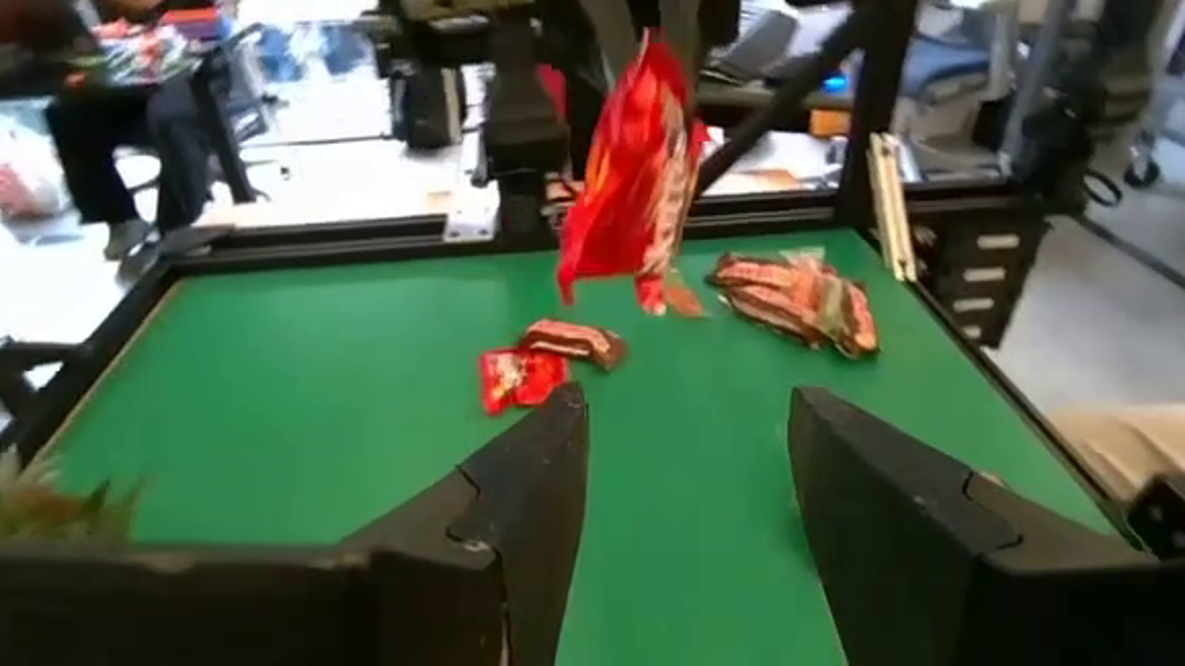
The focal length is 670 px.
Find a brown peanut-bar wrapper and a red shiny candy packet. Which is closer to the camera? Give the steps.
Brown peanut-bar wrapper: at (581, 341), depth ≈ 54.7 cm
Red shiny candy packet: at (652, 175), depth ≈ 18.9 cm
Comparison: 18.9 < 54.7
Closer to the camera: red shiny candy packet
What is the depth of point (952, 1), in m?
2.225
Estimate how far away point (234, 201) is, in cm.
211.9
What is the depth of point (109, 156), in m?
2.175
